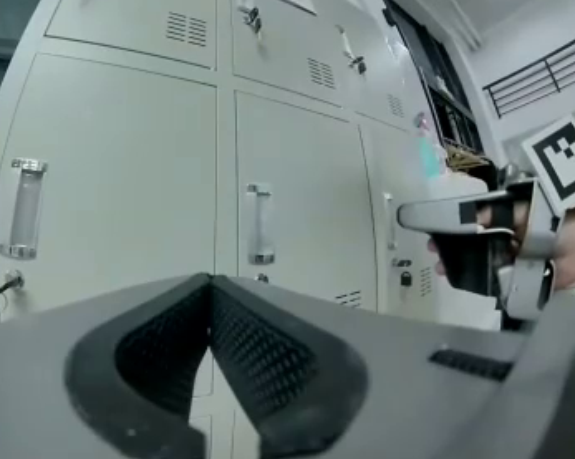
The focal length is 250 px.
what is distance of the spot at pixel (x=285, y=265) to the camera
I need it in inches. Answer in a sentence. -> From where the picture was taken, the spot at pixel (x=285, y=265) is about 14.6 inches away.
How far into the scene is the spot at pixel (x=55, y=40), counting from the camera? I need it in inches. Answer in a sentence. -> The spot at pixel (x=55, y=40) appears at a camera distance of 6.3 inches.
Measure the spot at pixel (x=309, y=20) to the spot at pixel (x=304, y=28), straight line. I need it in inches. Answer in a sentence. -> Between the spot at pixel (x=309, y=20) and the spot at pixel (x=304, y=28), the distance is 1.9 inches.
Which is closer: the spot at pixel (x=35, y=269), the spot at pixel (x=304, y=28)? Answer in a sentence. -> In the comparison between the spot at pixel (x=35, y=269) and the spot at pixel (x=304, y=28), the closer to the camera is the spot at pixel (x=35, y=269).
